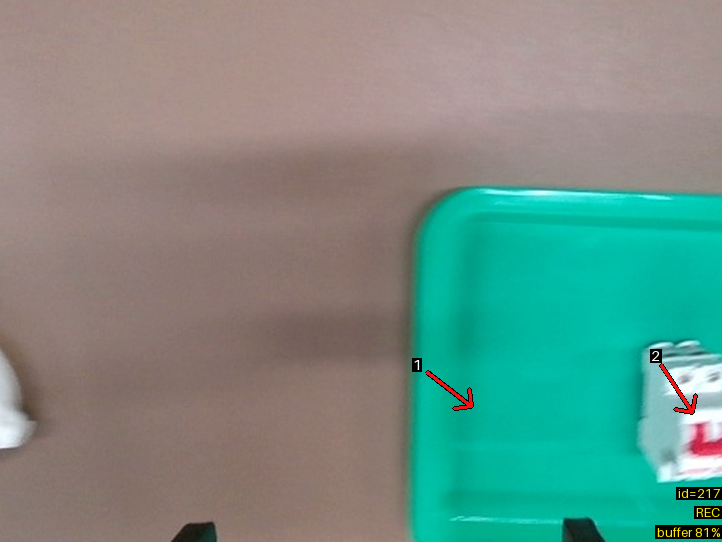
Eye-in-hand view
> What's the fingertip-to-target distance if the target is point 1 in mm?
237 mm
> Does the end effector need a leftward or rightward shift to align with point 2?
Right
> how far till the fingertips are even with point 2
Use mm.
163 mm
